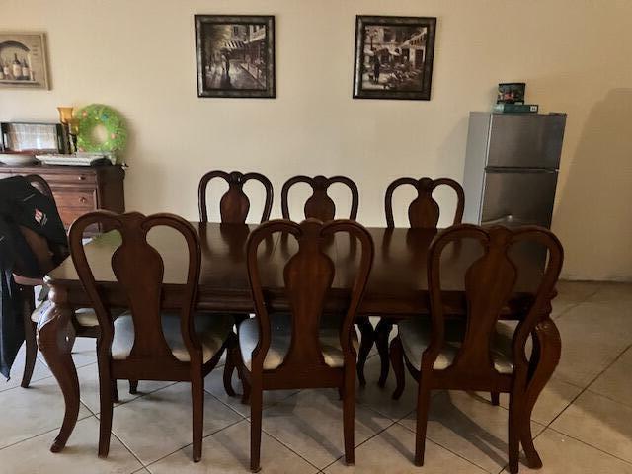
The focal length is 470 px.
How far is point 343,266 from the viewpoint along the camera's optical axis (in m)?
1.97

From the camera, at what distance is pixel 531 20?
11.8 feet

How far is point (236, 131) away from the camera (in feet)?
12.8

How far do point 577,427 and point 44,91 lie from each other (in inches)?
172

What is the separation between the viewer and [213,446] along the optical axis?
1.91 m

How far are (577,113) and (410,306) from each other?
2932 millimetres

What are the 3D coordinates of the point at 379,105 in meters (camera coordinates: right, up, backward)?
(0.51, 1.06, -3.80)

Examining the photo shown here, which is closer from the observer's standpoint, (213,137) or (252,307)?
(252,307)

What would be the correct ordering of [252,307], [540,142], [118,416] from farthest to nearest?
[540,142] > [118,416] > [252,307]

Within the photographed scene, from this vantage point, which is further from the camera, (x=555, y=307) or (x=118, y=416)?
(x=555, y=307)

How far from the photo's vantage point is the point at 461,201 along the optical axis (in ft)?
8.87

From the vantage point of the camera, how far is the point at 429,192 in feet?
8.92

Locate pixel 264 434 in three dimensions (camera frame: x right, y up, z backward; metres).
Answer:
(-0.22, -0.84, -2.01)

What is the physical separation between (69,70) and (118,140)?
0.70 meters

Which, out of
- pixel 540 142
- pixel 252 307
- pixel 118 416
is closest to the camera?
pixel 252 307

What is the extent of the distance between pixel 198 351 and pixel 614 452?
174cm

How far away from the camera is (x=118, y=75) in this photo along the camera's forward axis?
12.6ft

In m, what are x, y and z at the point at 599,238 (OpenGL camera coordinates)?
(2.42, -0.01, -4.02)

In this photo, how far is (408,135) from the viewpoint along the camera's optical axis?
3.85 metres

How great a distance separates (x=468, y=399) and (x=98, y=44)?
3.73 metres

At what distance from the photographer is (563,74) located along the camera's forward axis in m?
3.68

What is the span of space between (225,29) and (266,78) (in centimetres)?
48
